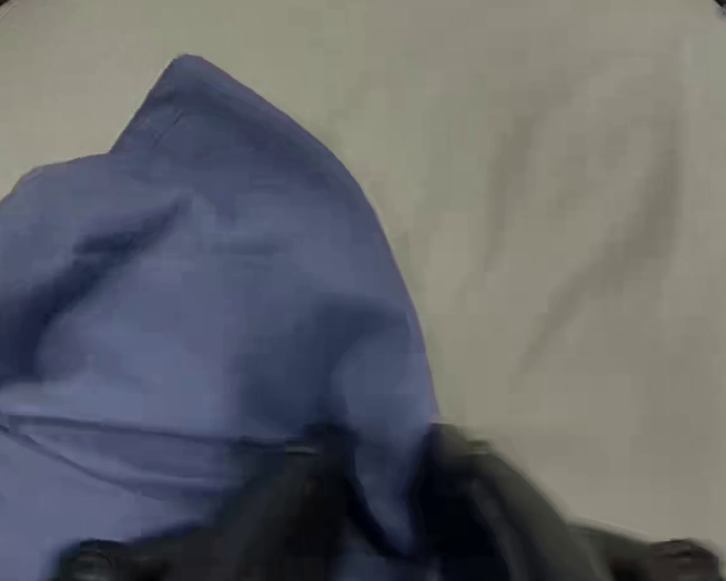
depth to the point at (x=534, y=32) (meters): 0.178
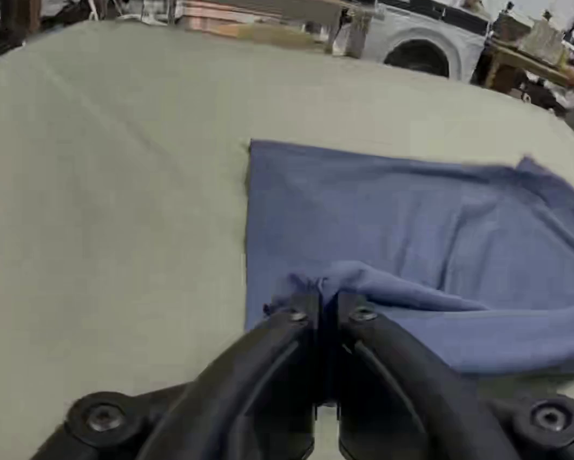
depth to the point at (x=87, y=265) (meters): 0.234
